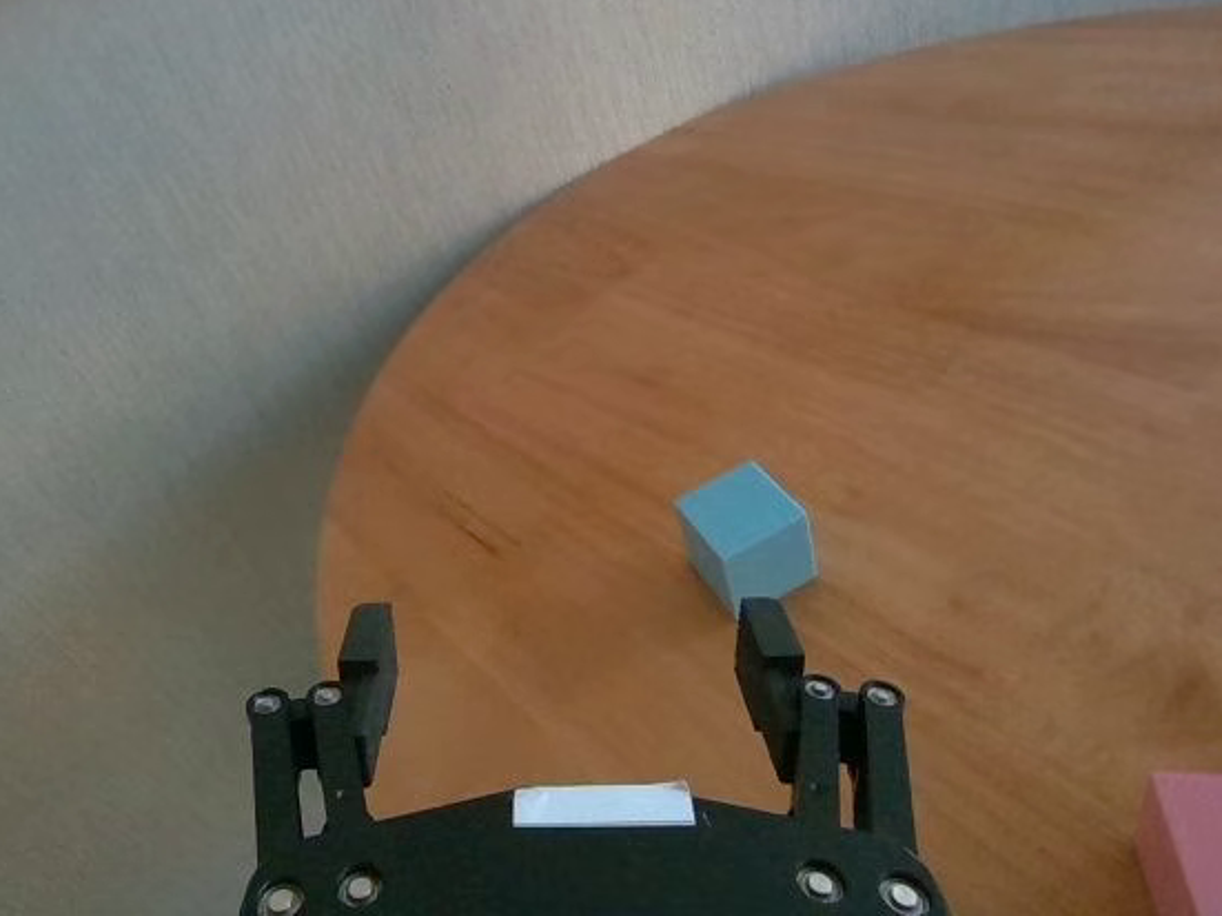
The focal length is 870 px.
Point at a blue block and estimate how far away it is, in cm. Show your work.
Position in the image: (744, 537)
Edge pixels: (718, 476), (779, 597)
Size in the image = sqrt((779 - 718)^2 + (597 - 476)^2) = 136 px
Actual size: about 4.2 cm
Depth = focal length * actual size / size in the image = 870 * 4.2 / 136 = 26.9 cm
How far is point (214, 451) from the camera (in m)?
0.553
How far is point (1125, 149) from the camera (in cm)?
39.7
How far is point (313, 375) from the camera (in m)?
0.556
